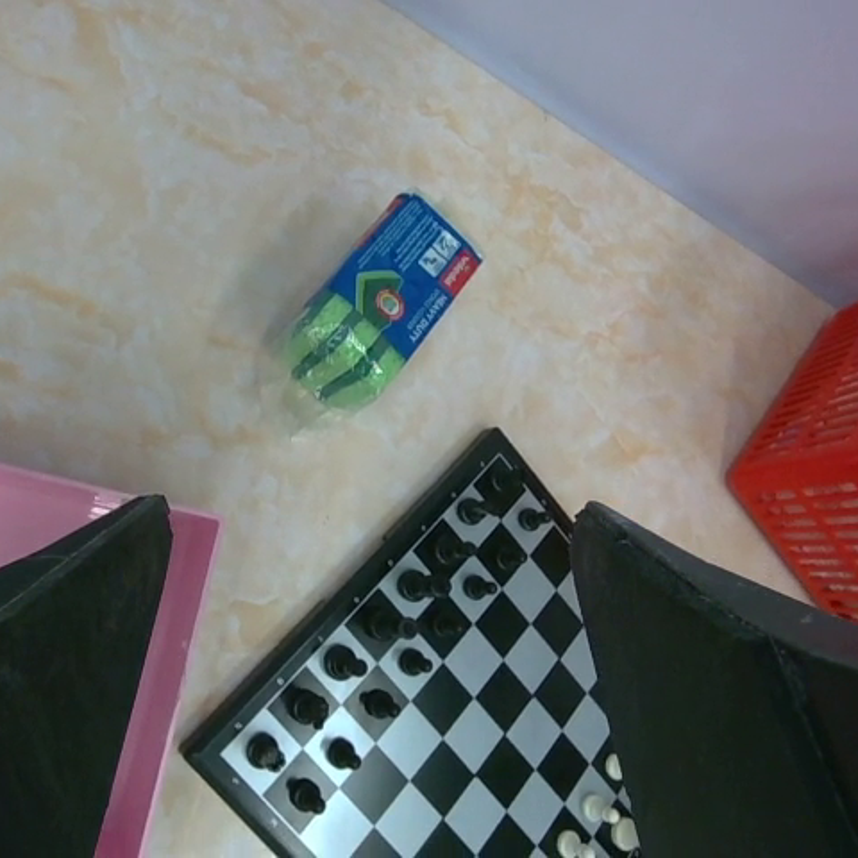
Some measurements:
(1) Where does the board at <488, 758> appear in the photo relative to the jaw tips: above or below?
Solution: In the photo, the board at <488, 758> is below the jaw tips.
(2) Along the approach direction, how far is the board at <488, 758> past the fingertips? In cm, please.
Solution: Looks like 4.1 centimetres.
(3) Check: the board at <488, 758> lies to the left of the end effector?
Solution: no
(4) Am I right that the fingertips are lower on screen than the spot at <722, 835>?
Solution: No.
